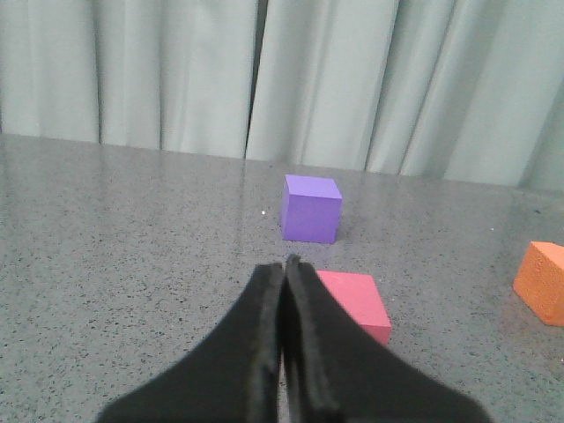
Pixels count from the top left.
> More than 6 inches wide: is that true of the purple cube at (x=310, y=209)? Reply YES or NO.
NO.
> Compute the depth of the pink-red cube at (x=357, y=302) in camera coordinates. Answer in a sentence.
It's about 12.5 inches away.
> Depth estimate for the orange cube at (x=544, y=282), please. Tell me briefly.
Close to 16.9 inches.
